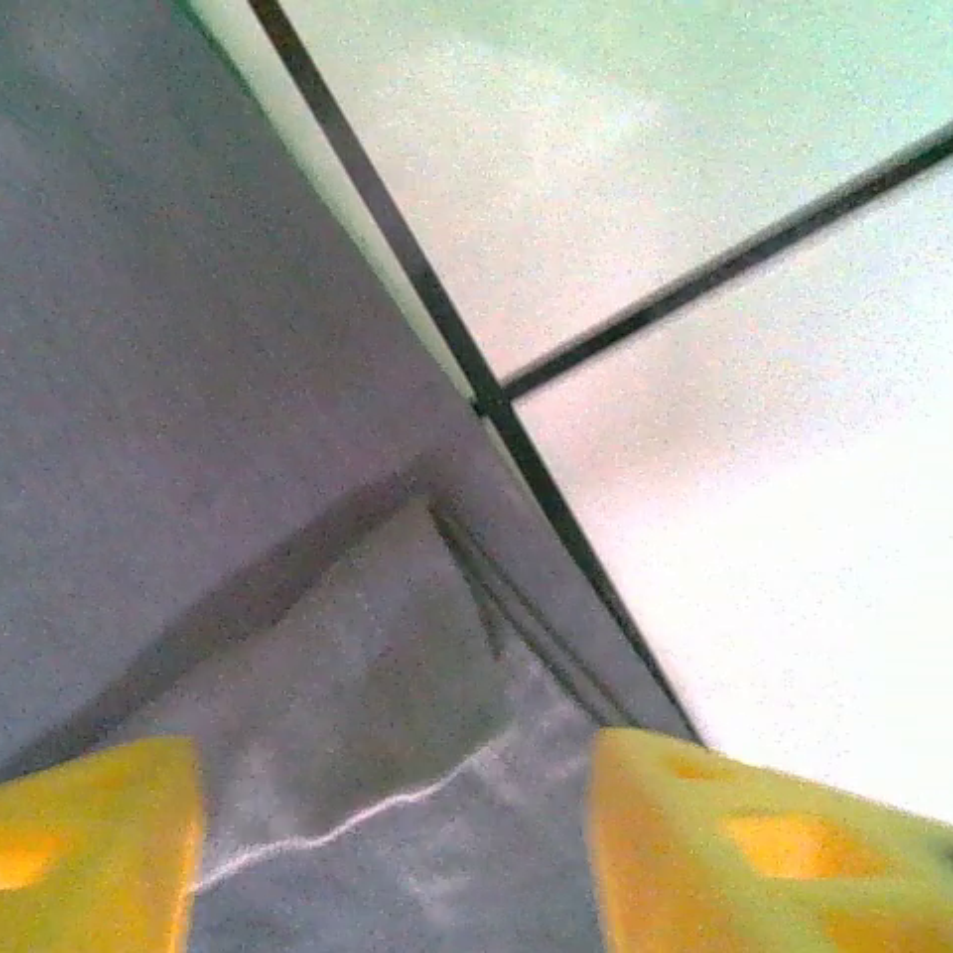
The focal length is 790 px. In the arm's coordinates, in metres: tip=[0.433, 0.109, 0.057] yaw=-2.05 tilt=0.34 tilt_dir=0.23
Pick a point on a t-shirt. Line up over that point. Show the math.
T-shirt: pixel (374, 685)
Where the gripper would land: (448, 631)
Gap right in the image ≈ -0.014 m
Gap up in the image ≈ -0.012 m
Image right, in the arm's axes = (cos(yaw), sin(yaw)) = (cos(-2.05), sin(-2.05)) = (-0.461, -0.887)
Image up, in the arm's axes = (-sin(yaw), cos(yaw)) = (0.887, -0.461)
Move = gap right · image right + gap up · image up = -0.014 · (-0.461, -0.887) + (-0.012) · (0.887, -0.461) = (-0.004, 0.018) m
New position = tip + move = (0.433, 0.109) + (-0.004, 0.018) = (0.429, 0.127) m
Distance to move = √((-0.004)² + 0.018²) = 0.018 m
Lined up to begin with (within 0.02 m)? 0.018 < 0.02, so yes
